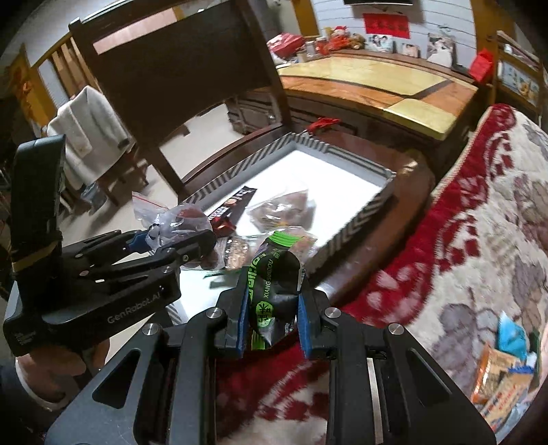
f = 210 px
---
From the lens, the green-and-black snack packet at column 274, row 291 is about 10.1 cm away.
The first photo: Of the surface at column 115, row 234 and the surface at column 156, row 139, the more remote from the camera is the surface at column 156, row 139.
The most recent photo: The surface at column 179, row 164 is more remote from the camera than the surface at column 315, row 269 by 122.8 cm.
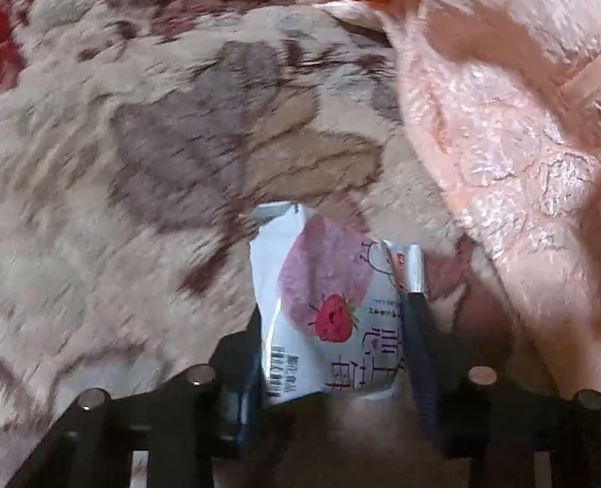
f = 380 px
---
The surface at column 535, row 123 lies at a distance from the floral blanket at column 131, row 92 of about 19.2 cm.
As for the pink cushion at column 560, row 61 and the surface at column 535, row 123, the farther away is the surface at column 535, row 123.
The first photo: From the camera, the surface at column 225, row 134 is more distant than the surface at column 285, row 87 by 88.4 cm.
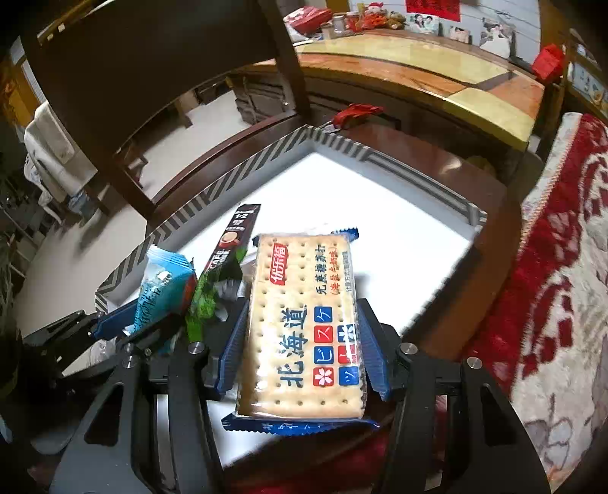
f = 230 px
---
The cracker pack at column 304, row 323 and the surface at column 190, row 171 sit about 32.8 cm from each other.
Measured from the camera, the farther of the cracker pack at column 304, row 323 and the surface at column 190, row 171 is the surface at column 190, row 171.
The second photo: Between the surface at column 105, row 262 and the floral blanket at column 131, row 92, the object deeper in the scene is the floral blanket at column 131, row 92.
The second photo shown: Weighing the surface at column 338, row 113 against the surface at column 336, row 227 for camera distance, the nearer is the surface at column 336, row 227.
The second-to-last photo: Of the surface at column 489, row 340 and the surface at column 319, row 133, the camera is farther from the surface at column 319, row 133.
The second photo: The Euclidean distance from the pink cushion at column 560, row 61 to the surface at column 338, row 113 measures 11.2 cm.
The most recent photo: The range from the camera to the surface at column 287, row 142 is 25.4 cm.
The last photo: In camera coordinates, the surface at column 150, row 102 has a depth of 22.1 cm.
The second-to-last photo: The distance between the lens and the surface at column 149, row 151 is 15.5 cm.
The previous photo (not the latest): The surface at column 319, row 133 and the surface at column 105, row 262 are 11.2 cm apart.
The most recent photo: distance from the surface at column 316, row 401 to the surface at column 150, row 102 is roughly 36.4 cm
